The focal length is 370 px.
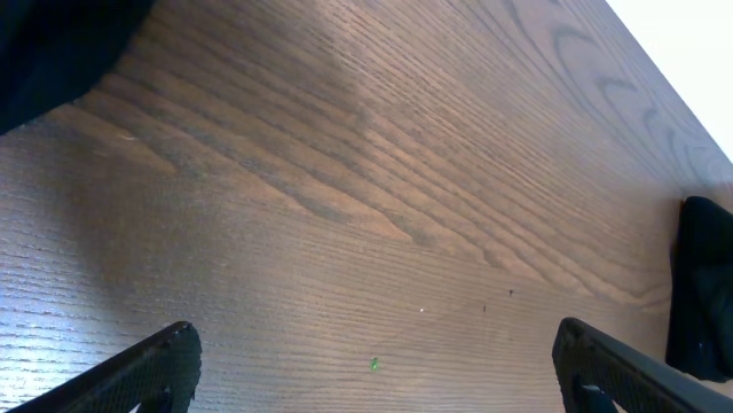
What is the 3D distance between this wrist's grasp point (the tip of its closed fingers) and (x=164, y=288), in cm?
13.2

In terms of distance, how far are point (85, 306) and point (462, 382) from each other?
264 mm

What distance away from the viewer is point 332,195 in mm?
235

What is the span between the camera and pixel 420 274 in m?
0.276

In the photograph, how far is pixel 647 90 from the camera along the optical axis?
0.519 meters

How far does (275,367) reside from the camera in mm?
213

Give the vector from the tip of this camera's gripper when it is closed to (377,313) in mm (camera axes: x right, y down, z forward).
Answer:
(6, 39, 159)

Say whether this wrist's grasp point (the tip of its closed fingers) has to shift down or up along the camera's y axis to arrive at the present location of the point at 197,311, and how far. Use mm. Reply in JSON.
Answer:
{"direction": "down", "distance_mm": 20}

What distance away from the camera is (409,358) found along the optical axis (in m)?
0.271

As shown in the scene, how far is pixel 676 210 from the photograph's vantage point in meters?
0.585

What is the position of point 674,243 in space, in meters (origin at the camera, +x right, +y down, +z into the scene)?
(0.478, 0.058, 0.578)

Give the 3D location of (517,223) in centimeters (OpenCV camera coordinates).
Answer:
(13.7, 1.5, 34.5)

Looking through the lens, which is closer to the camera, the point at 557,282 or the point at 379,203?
the point at 379,203

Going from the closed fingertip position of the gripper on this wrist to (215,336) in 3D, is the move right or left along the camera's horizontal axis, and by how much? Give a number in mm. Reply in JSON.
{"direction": "left", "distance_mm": 80}

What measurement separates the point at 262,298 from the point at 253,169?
0.073 metres

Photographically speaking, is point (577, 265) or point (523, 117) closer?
point (523, 117)

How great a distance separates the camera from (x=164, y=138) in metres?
0.181

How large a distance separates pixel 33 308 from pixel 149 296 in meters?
0.042

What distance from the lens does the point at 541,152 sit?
0.367 m

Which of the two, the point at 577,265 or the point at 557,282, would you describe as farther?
the point at 577,265

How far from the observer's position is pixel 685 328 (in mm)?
555

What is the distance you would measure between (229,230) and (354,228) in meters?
0.079

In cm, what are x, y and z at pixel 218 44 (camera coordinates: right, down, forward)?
(-8.0, -8.6, 19.5)

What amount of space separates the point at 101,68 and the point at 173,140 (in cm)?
4.1

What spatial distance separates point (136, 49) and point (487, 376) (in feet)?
1.114

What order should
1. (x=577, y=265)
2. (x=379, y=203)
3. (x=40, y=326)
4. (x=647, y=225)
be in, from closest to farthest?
1. (x=40, y=326)
2. (x=379, y=203)
3. (x=577, y=265)
4. (x=647, y=225)

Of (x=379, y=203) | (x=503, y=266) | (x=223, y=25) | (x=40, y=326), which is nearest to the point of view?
(x=40, y=326)
